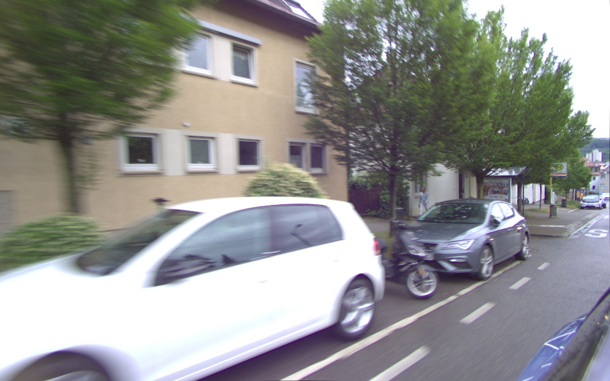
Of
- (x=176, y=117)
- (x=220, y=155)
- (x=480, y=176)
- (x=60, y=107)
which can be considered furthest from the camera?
(x=480, y=176)

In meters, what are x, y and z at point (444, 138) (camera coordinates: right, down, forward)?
(3.68, -1.19, 8.05)

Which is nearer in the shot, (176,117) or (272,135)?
(176,117)

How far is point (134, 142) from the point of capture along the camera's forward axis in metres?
10.2

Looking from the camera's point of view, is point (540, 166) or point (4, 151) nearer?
point (4, 151)

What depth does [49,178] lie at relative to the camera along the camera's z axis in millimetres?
6661

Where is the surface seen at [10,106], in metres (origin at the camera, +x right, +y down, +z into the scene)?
(-2.99, -0.80, 3.25)

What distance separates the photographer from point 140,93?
147 inches

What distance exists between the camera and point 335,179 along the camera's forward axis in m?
12.8

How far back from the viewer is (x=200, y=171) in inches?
352

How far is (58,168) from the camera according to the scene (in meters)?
6.77

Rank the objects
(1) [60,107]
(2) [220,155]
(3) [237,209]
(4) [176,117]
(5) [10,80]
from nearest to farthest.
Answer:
(3) [237,209], (1) [60,107], (5) [10,80], (4) [176,117], (2) [220,155]

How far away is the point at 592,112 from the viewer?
60.5 feet

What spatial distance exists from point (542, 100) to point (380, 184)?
7.14m

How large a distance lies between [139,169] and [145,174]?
0.21m

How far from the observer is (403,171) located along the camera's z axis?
27.7ft

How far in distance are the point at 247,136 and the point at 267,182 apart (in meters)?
4.71

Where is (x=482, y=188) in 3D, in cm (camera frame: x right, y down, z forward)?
(861, 9, 1498)

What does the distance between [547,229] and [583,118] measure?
385 inches

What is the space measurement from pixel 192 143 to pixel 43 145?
14.2 ft

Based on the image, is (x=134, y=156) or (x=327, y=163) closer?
(x=134, y=156)

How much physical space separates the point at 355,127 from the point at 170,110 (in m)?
5.32

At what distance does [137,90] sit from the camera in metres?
3.73
